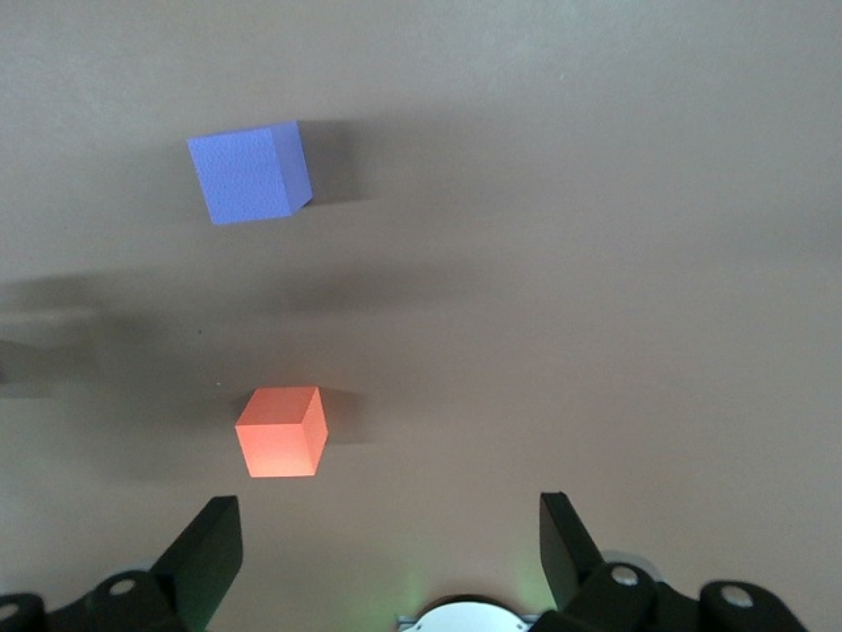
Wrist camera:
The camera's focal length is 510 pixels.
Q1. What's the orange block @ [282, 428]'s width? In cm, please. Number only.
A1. 8.5

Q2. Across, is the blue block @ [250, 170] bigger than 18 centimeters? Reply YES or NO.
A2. NO

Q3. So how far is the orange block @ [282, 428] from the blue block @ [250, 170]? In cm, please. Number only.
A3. 22.1

